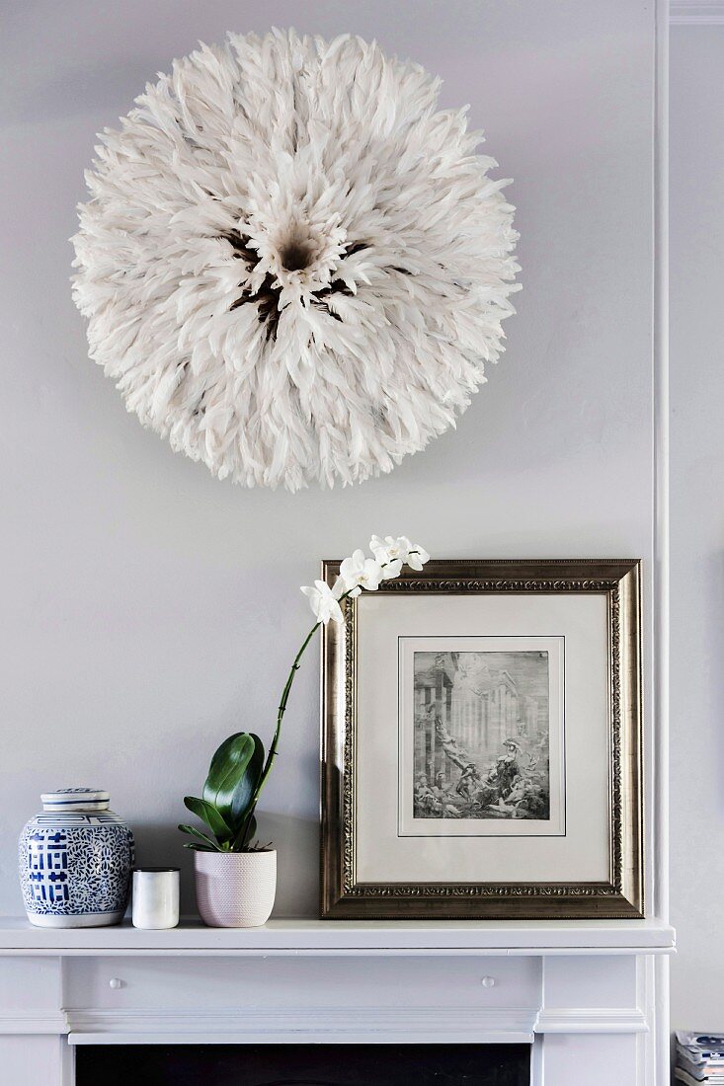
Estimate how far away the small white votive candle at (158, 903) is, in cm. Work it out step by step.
Opposite edges: (155, 869), (155, 930)
Actual size ≈ 9.5 cm
Size in pixels = 930 − 869 = 61 px
Focal length ≈ 1070 px
Distance from the camera = focal length × actual size / size in pixels = 1070 × 9.5 / 61 = 166.6 cm
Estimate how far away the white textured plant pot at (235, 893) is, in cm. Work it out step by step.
Opposite edges: (195, 887), (276, 887)
Actual size ≈ 12.6 cm
Size in pixels = 276 − 195 = 81 px
Distance from the camera = focal length × actual size / size in pixels = 1070 × 12.6 / 81 = 166.4 cm
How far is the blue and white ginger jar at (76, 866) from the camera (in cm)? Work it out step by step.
Opposite edges: (76, 787), (76, 928)
Actual size ≈ 21.7 cm
Size in pixels = 928 − 787 = 141 px
Distance from the camera = focal length × actual size / size in pixels = 1070 × 21.7 / 141 = 164.7 cm
